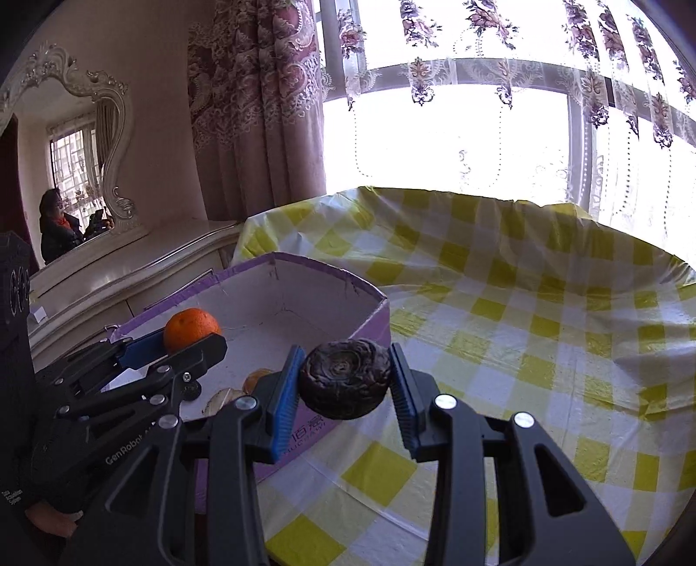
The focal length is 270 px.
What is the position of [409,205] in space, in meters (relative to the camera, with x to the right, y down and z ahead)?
(0.140, -0.183, 0.573)

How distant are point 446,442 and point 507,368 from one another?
12.68 inches

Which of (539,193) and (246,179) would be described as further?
(246,179)

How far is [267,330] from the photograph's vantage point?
1.432 ft

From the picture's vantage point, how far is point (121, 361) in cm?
12.2

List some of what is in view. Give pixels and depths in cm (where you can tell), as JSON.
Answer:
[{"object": "dark wrinkled fruit", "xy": [344, 378], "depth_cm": 9.8}, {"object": "mirror", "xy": [82, 165]}, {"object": "yellow-and-white check cloth", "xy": [522, 314], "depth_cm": 40.4}, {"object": "bright window", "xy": [457, 139]}, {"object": "orange", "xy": [191, 328], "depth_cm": 14.3}]

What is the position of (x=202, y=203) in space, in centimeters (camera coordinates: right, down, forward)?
(-58.8, -33.7, 94.1)

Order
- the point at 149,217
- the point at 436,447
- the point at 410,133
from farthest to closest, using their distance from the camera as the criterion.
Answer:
1. the point at 149,217
2. the point at 410,133
3. the point at 436,447

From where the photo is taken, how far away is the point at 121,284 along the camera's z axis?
419mm

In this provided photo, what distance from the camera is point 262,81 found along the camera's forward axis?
1.552 feet

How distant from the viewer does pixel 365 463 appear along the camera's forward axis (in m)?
0.233

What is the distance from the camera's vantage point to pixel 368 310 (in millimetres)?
322

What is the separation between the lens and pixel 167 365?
11.2cm

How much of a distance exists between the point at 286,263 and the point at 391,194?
315 millimetres

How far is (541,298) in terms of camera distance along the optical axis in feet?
1.404

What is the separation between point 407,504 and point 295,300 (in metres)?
0.349

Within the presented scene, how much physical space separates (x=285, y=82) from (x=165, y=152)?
63.1cm

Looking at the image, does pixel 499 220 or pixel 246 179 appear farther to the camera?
pixel 246 179
